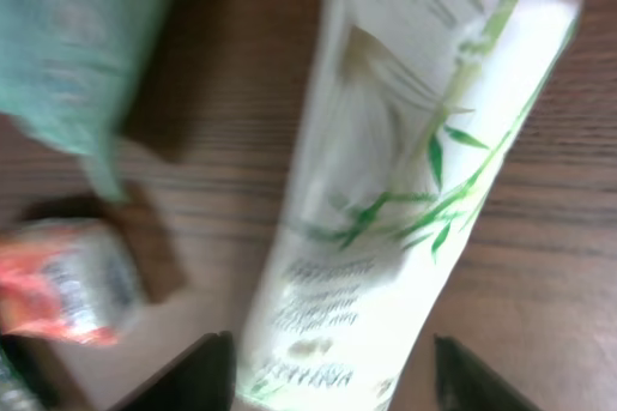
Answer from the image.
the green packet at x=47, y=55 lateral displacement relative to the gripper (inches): left: 3.1
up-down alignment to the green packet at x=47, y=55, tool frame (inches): up: 2.6
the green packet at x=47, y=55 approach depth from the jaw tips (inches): 1.7
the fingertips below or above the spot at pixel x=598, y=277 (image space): below
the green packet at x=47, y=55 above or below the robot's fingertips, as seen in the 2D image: above
